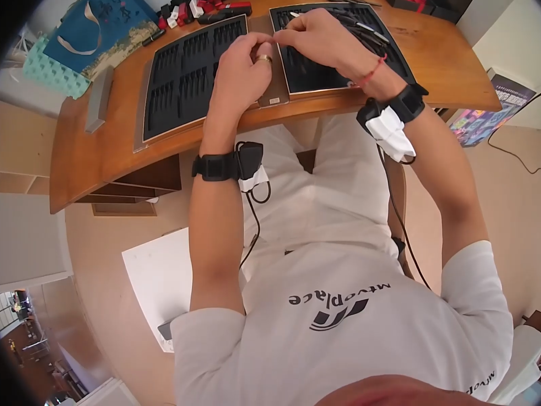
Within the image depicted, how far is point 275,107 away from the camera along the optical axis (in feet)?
0.974

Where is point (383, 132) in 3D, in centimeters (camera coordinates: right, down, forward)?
(12.7, -8.1, 20.0)

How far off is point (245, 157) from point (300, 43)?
0.166 m

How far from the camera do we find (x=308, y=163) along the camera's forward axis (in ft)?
1.793

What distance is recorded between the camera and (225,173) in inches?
10.81

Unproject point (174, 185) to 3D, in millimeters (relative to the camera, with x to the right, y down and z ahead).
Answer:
(-280, -50, 554)

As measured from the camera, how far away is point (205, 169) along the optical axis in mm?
258

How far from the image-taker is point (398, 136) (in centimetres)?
20.0

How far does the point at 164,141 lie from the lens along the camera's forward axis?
0.329 m

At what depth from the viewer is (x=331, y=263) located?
1.000 ft

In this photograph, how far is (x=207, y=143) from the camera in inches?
9.77

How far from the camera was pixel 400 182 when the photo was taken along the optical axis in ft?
1.552

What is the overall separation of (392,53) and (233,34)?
0.305 meters

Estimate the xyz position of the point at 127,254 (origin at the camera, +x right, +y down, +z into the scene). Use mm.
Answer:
(-502, 178, 582)

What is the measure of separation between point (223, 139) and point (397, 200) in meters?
0.468

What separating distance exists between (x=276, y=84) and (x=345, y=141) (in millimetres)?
268
